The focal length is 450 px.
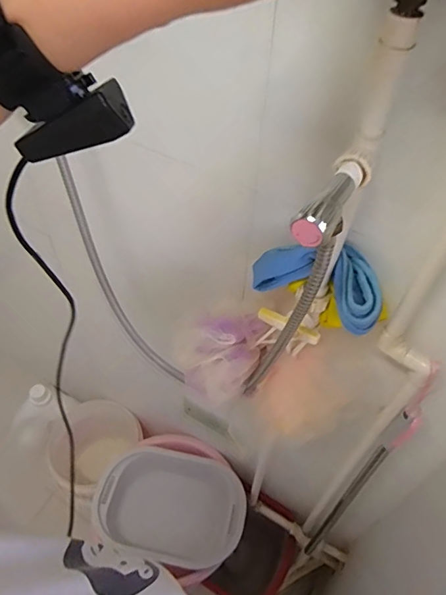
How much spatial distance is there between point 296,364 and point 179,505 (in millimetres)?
687

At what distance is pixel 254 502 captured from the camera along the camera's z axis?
3.727 ft

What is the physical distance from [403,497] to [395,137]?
24.84 inches

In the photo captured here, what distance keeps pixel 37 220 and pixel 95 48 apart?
0.762 meters

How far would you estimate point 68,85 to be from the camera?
0.256 m

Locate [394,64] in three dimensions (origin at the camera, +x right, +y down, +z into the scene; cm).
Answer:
(12.9, -17.4, 33.8)

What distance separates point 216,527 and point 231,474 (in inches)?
4.85

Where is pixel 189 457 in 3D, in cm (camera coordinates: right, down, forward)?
(-8.5, 40.8, 114.9)

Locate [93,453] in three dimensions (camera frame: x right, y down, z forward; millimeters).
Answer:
(-404, 484, 1403)

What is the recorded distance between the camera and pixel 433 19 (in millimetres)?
349

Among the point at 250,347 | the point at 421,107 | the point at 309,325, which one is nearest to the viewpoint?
the point at 421,107

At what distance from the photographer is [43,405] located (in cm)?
131.3

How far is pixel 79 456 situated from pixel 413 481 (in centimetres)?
102.2

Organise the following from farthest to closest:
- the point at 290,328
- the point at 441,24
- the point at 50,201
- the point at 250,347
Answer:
the point at 50,201
the point at 250,347
the point at 290,328
the point at 441,24

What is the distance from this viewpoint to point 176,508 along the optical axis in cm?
108.5

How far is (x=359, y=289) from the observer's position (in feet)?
1.589

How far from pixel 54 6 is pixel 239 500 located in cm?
105.9

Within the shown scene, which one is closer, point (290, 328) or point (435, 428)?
point (290, 328)

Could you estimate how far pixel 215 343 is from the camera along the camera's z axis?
587mm

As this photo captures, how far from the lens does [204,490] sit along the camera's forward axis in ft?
3.607

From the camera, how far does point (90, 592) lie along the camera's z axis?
0.820 feet

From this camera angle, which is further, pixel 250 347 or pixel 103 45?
pixel 250 347

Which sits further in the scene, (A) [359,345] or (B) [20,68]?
(A) [359,345]
